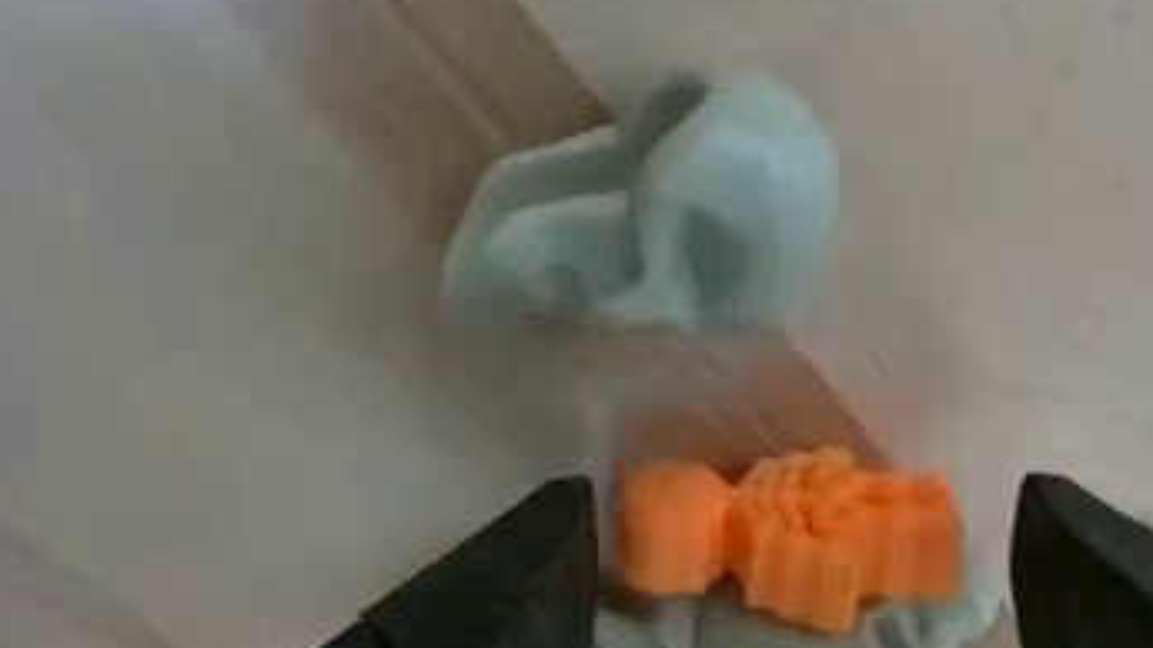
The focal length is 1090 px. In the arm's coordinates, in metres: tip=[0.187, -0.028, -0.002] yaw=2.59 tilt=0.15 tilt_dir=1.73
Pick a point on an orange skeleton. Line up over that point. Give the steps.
Orange skeleton: at (833, 536)
Where the gripper would land: (829, 544)
Gap right in the image ~ 0.000 m
Gap up in the image ~ 0.002 m
Image right, in the arm's axes = (cos(yaw), sin(yaw)) = (cos(2.59), sin(2.59)) = (-0.852, 0.524)
Image up, in the arm's axes = (-sin(yaw), cos(yaw)) = (-0.524, -0.852)
Move = gap right * image right + gap up * image up = 0.000 * (-0.852, 0.524) + 0.002 * (-0.524, -0.852) = (-0.001, -0.002) m
Goal = tip + move = (0.187, -0.028) + (-0.001, -0.002) = (0.186, -0.030) m
Length of the move = sqrt((-0.001)**2 + (-0.002)**2) = 0.002 m
Lined up before the move (within 0.02 m)? 0.002 < 0.02, so yes
